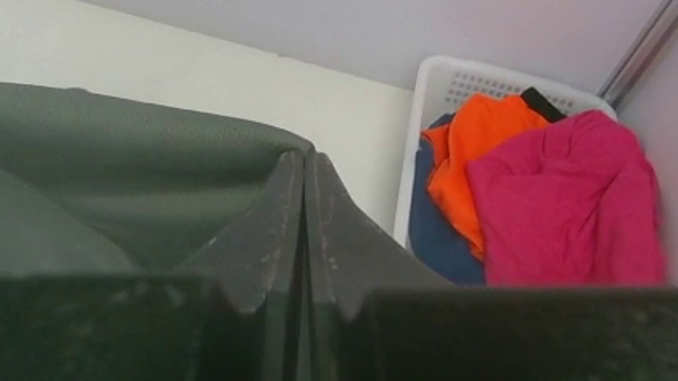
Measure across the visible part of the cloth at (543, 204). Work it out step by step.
Physical size ≈ 19.1 cm
Edge pixels: (478, 210), (657, 194)
Size in the image = √((657 - 478)² + (210 - 194)²) = 180 px
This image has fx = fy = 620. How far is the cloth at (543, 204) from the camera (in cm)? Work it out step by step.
Depth = focal length × physical size / size in the image = 620 × 19.1 / 180 = 65.8 cm
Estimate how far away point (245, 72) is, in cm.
91.4
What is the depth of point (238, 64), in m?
0.925
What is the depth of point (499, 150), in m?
0.742
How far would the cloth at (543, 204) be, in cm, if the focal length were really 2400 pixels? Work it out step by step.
Depth = focal length × physical size / size in the image = 2400 × 19.1 / 180 = 254.7 cm
